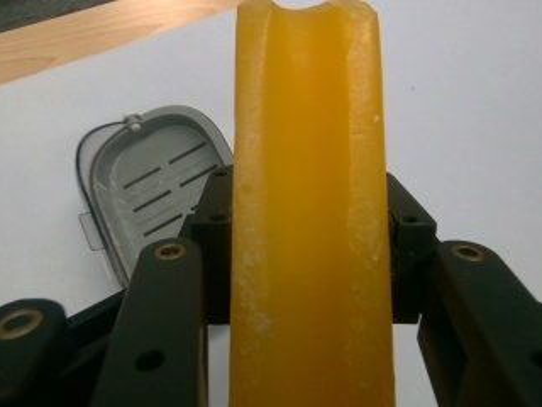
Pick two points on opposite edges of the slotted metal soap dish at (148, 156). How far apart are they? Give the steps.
Real size ≈ 9.8 cm
Opposite edges: (85, 232), (200, 113)
Size in pixels = √((200 - 85)² + (232 - 113)²) = 165 px
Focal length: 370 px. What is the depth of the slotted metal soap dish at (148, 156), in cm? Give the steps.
Distance from the camera = focal length · real size / size in pixels = 370 · 9.8 / 165 = 22.0 cm
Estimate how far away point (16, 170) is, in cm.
24.7
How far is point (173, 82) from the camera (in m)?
0.281
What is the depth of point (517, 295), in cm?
6.2
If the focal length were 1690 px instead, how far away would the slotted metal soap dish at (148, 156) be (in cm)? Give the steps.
Distance from the camera = focal length · real size / size in pixels = 1690 · 9.8 / 165 = 100.4 cm
